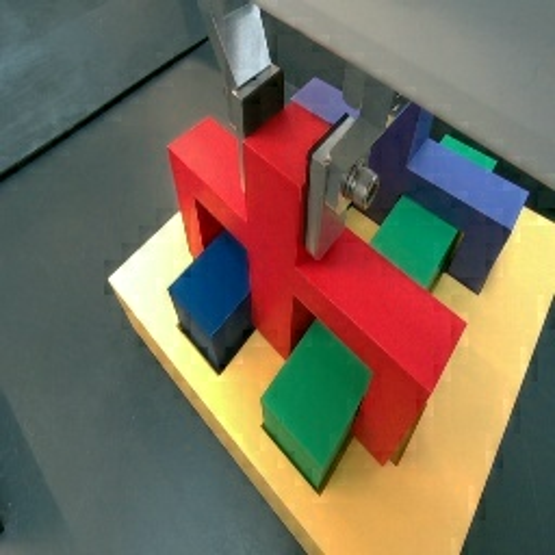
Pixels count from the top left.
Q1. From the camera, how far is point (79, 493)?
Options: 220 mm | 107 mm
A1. 220 mm

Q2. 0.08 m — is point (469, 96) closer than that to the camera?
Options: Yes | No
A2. Yes

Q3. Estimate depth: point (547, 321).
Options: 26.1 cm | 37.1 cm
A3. 26.1 cm

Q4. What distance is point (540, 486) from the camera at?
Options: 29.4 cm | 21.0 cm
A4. 21.0 cm

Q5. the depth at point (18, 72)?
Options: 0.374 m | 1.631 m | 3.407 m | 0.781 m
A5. 0.374 m

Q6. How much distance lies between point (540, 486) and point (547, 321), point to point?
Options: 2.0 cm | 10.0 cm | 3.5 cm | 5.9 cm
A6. 10.0 cm

